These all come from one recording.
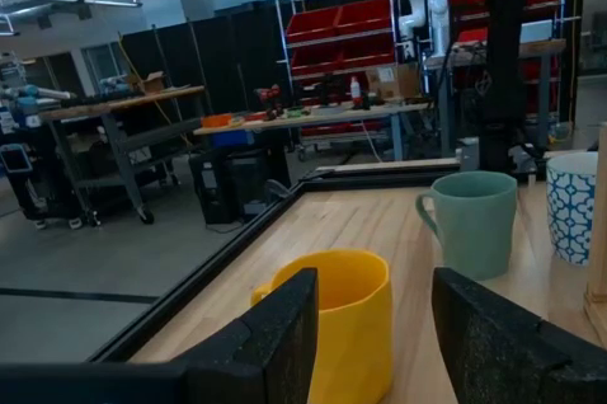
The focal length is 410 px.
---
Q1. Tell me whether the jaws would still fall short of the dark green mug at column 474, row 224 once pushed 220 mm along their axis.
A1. yes

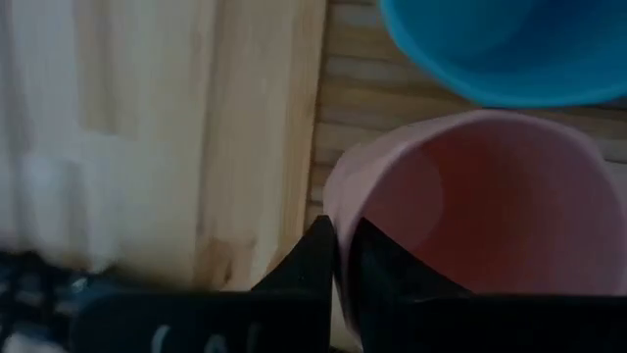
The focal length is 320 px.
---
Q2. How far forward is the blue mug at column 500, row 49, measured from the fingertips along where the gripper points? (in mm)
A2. about 71 mm

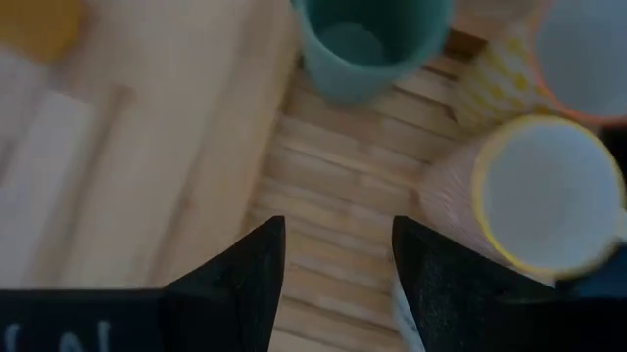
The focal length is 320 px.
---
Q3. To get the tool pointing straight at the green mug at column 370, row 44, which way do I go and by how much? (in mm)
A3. 37 mm right, 72 mm up

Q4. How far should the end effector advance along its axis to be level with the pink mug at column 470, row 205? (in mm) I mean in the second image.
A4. about 43 mm

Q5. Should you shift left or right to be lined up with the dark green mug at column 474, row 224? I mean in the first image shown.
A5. right

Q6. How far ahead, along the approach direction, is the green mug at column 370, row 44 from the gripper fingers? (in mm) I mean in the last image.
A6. about 200 mm

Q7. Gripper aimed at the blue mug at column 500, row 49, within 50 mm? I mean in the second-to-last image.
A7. no

